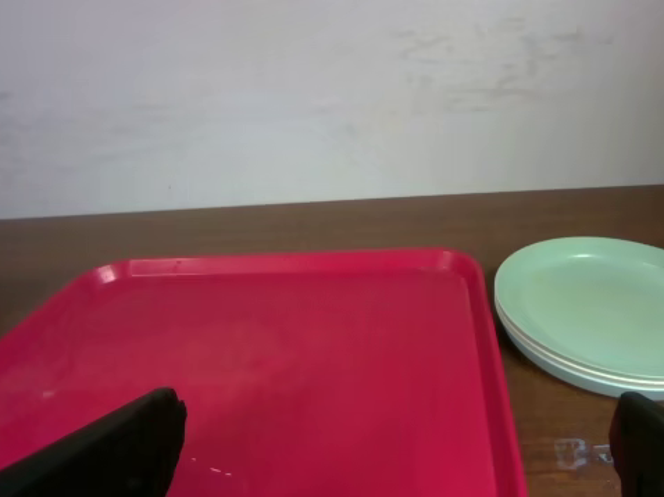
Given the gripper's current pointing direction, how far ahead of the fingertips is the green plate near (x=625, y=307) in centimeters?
24.6 cm
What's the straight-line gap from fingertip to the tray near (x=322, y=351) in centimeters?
27.1 cm
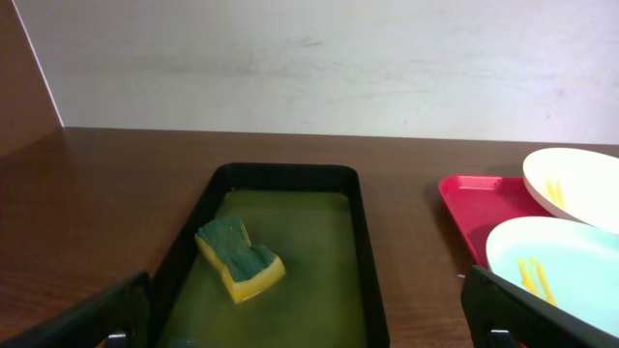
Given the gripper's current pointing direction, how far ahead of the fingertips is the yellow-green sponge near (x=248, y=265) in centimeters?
15.8 cm
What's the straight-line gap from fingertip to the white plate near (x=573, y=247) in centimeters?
38.6 cm
